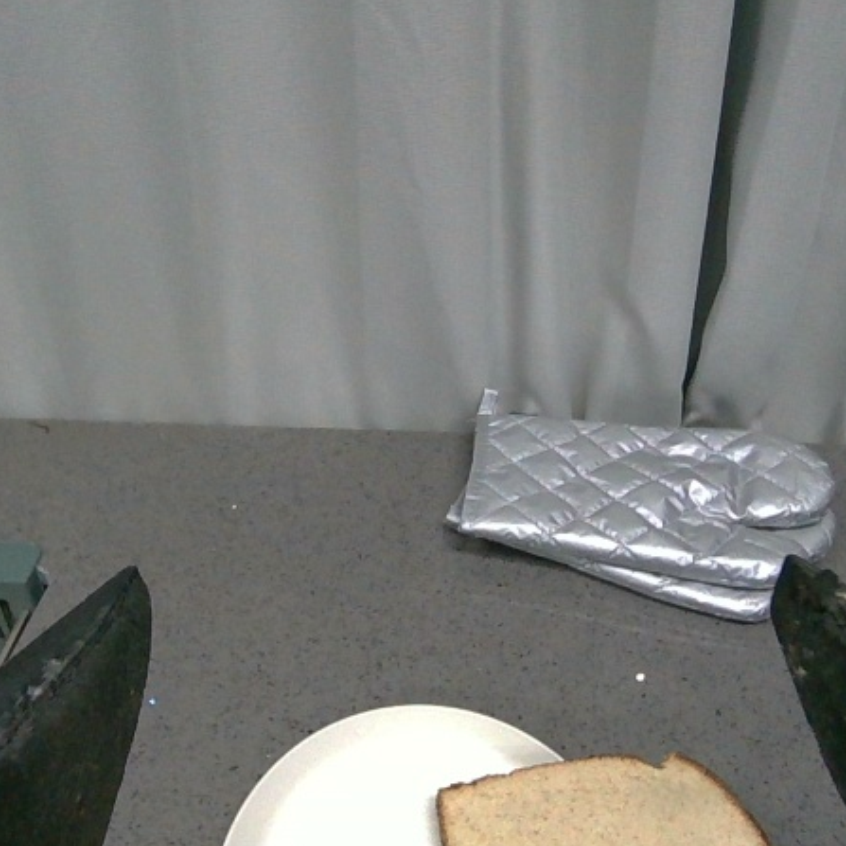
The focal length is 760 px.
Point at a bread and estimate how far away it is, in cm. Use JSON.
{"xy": [612, 824], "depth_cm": 32.7}
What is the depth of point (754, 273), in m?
0.55
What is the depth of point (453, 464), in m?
0.61
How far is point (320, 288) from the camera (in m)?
0.58
